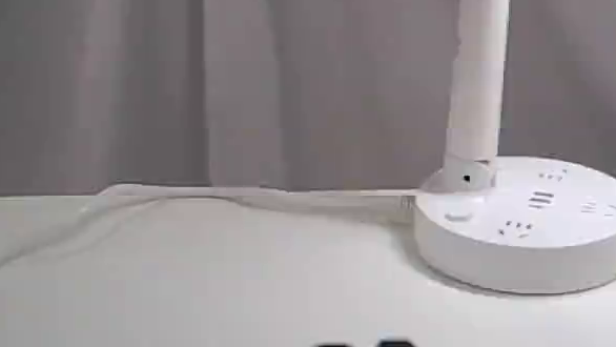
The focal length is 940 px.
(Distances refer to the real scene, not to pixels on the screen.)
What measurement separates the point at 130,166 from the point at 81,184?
88mm

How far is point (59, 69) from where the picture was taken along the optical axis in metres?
1.46

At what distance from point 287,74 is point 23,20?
405 millimetres

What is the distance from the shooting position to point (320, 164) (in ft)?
4.78

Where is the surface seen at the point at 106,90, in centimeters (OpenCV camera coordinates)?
(-30.6, -12.6, 146.3)

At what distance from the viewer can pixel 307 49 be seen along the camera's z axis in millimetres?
1403

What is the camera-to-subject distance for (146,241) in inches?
25.45

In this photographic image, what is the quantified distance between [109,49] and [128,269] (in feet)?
2.91

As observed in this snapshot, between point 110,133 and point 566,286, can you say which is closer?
point 566,286

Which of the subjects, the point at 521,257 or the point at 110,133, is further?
the point at 110,133

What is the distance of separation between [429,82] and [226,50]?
12.02 inches

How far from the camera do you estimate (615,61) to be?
4.752ft

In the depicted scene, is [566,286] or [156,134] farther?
[156,134]

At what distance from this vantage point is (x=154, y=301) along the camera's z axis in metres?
0.57

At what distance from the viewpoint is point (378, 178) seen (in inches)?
56.99

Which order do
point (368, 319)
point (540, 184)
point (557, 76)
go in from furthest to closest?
point (557, 76)
point (540, 184)
point (368, 319)

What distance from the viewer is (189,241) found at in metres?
0.64

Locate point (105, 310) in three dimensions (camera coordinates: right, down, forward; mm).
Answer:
(-119, 81, 566)

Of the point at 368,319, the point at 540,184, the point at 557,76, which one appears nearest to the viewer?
the point at 368,319

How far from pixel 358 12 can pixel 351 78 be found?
0.10 metres

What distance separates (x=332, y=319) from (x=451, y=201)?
12.2 centimetres

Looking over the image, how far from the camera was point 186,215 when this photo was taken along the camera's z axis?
26.89 inches

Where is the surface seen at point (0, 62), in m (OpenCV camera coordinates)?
(-0.468, -0.169, 1.475)
